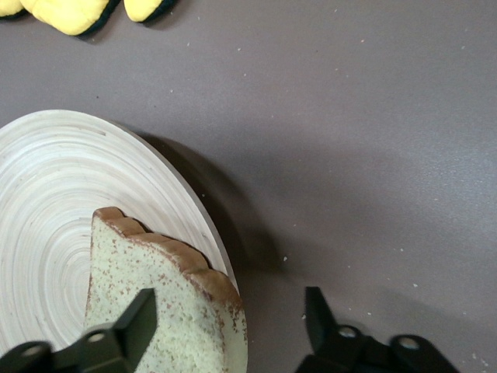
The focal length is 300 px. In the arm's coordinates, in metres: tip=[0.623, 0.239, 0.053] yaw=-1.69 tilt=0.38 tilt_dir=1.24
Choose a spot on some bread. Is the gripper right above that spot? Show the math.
Bread: at (200, 333)
Where the gripper would land: (240, 288)
Error right in the picture ≈ -0.020 m
Error up in the picture ≈ -0.025 m
Picture right, in the arm's axes = (cos(yaw), sin(yaw)) = (cos(-1.69), sin(-1.69)) = (-0.119, -0.993)
Picture up, in the arm's axes = (-sin(yaw), cos(yaw)) = (0.993, -0.119)
Move = error right × picture right + error up × picture up = -0.020 × (-0.119, -0.993) + (-0.025) × (0.993, -0.119) = (-0.022, 0.023) m
Target = tip + move = (0.623, 0.239) + (-0.022, 0.023) = (0.601, 0.262) m
Distance to move = √((-0.022)² + 0.023²) = 0.032 m
Lined up (within 0.02 m)? 0.032 ≥ 0.02, so no
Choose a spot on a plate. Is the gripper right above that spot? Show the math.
Plate: at (71, 163)
Where the gripper would land: (240, 288)
Error right in the picture ≈ -0.146 m
Error up in the picture ≈ 0.078 m
Picture right, in the arm's axes = (cos(yaw), sin(yaw)) = (cos(-1.69), sin(-1.69)) = (-0.119, -0.993)
Picture up, in the arm's axes = (-sin(yaw), cos(yaw)) = (0.993, -0.119)
Move = error right × picture right + error up × picture up = -0.146 × (-0.119, -0.993) + 0.078 × (0.993, -0.119) = (0.095, 0.136) m
Target = tip + move = (0.623, 0.239) + (0.095, 0.136) = (0.718, 0.375) m
Distance to move = √(0.095² + 0.136²) = 0.166 m
Lined up (within 0.02 m)? 0.166 ≥ 0.02, so no
